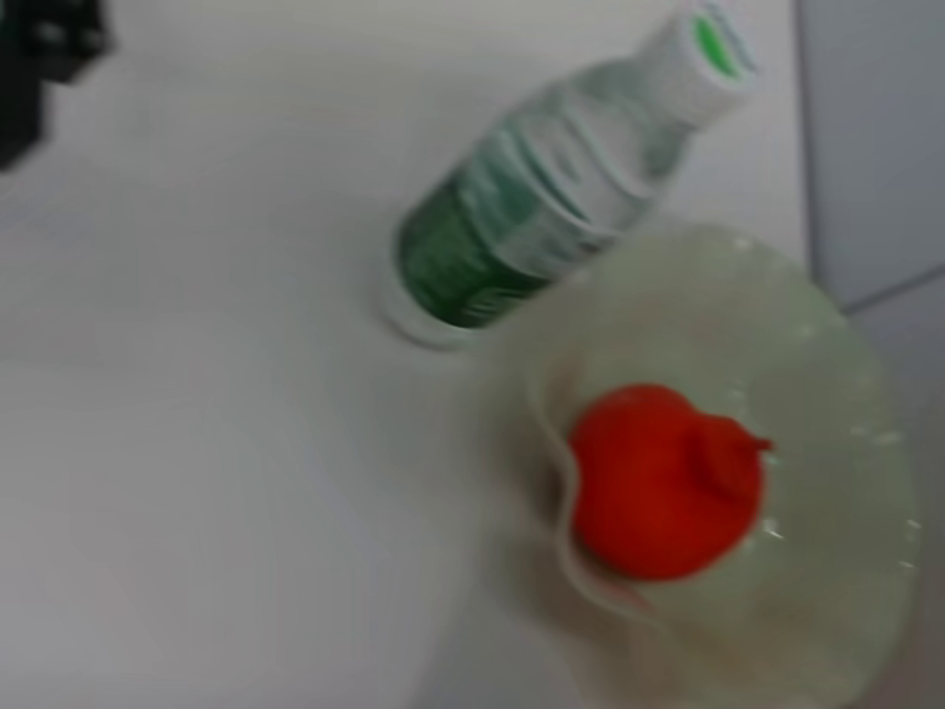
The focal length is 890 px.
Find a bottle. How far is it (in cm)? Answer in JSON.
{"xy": [572, 169], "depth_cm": 27.8}
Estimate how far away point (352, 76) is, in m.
0.407
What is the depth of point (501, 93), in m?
0.454
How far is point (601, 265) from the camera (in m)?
0.374
